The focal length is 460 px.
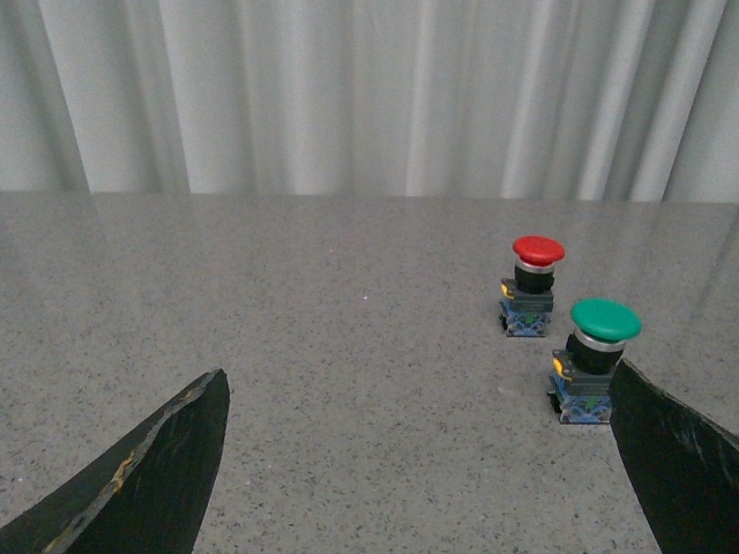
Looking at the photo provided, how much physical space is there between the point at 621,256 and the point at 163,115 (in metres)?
0.627

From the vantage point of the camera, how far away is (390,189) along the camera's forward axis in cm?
68.4

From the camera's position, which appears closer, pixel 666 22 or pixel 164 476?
pixel 164 476

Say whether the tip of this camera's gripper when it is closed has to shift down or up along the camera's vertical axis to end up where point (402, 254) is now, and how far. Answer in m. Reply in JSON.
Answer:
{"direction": "up", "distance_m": 0.054}

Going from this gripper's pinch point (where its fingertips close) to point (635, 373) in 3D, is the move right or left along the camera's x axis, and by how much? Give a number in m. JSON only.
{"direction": "right", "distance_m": 0.046}

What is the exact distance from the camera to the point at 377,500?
24.5 cm

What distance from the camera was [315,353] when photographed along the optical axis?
0.355 m

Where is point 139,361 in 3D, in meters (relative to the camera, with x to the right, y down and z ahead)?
(-0.173, 0.059, 0.345)

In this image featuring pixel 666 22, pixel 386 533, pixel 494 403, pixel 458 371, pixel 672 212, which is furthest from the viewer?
pixel 672 212

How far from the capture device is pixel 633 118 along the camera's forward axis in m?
0.635

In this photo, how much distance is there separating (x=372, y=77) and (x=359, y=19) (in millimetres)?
72

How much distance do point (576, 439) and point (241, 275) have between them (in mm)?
332

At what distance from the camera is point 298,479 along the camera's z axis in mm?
256

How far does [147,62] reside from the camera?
620mm

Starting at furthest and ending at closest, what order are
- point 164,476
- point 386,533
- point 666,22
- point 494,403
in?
point 666,22
point 494,403
point 386,533
point 164,476

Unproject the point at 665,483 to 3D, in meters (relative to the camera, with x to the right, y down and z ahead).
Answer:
(0.054, 0.036, 0.083)

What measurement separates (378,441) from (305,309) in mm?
161

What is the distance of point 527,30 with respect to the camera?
1.908ft

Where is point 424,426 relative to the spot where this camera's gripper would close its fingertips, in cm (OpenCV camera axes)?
(2.6, 6.9, 18.9)

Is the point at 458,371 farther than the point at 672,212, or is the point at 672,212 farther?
the point at 672,212

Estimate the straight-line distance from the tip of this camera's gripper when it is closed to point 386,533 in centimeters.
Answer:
16.4

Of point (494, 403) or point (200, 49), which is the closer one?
point (494, 403)

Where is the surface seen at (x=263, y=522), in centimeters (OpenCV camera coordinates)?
(-5.4, 12.2, 23.3)

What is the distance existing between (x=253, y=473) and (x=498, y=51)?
1.925ft

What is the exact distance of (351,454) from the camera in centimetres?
27.1

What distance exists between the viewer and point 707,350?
363mm

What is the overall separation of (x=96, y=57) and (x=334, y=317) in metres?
0.503
